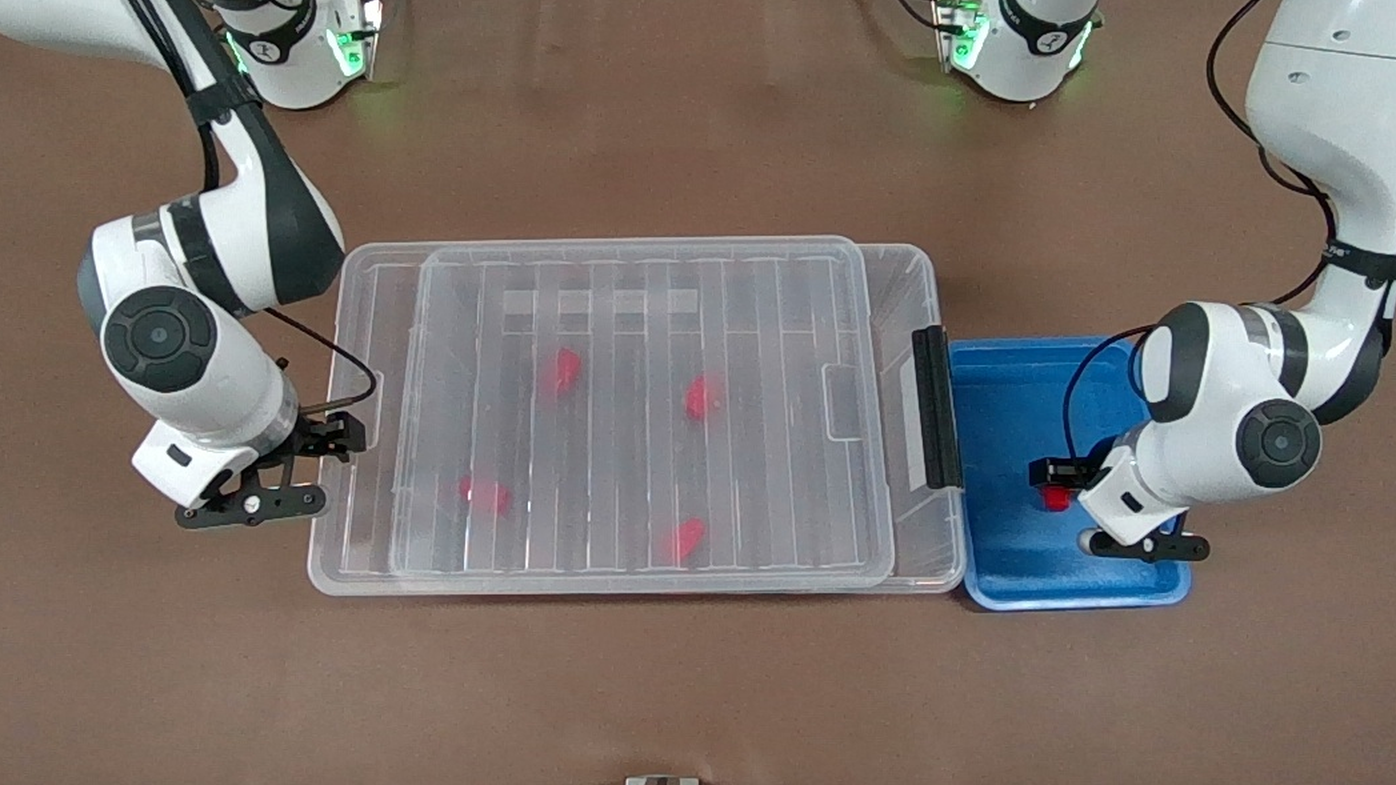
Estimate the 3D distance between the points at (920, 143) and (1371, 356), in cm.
66.3
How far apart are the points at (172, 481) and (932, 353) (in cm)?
75.1
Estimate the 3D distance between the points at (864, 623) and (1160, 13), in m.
1.068
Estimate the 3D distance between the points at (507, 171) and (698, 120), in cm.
29.1
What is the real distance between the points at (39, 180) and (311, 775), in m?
0.947
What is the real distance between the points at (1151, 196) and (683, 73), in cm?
70.2
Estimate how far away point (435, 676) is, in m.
1.018
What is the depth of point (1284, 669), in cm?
100.5
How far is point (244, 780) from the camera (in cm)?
98.0
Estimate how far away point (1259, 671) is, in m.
1.005
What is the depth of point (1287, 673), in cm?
100.4
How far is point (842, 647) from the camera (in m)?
1.023
